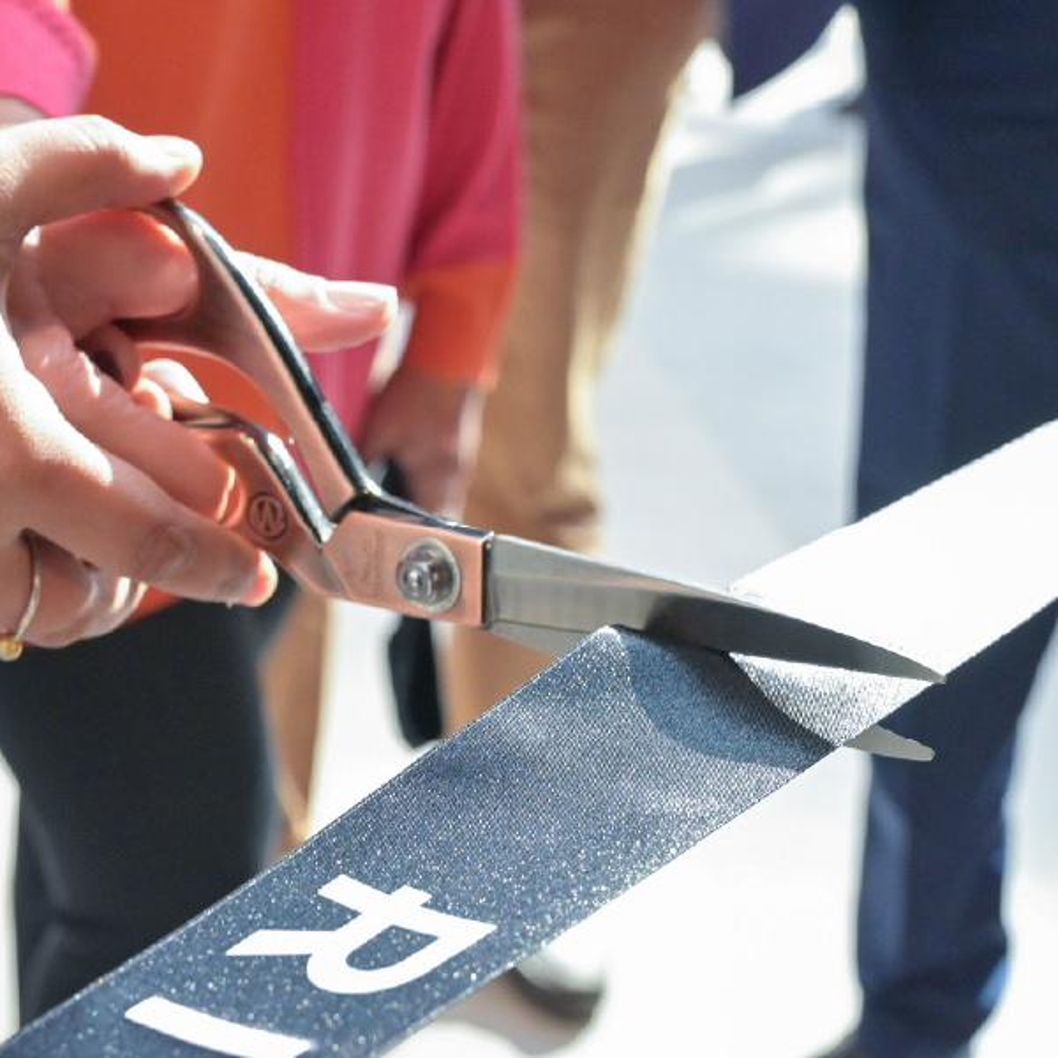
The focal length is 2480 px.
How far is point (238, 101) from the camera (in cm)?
61.0
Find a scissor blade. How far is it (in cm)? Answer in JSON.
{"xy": [660, 610], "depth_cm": 41.7}
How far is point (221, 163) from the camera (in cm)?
61.4
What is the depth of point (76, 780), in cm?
61.5
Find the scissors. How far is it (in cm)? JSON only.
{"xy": [417, 540], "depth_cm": 45.9}
